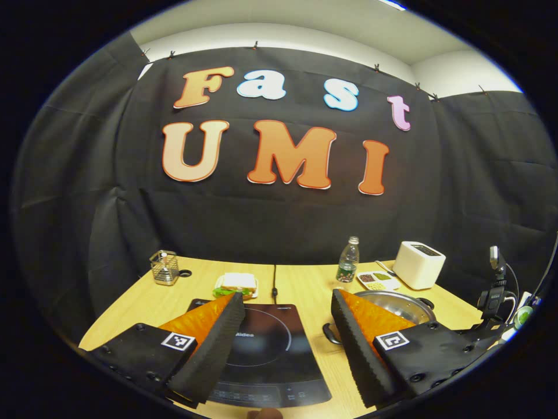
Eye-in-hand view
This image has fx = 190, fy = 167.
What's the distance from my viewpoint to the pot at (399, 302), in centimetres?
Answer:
38.0 cm.
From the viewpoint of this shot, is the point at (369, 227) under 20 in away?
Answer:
No.
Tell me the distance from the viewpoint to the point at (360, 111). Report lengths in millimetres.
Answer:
736 mm.
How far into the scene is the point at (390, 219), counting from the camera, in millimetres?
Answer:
874 mm.
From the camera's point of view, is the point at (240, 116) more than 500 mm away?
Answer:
Yes.
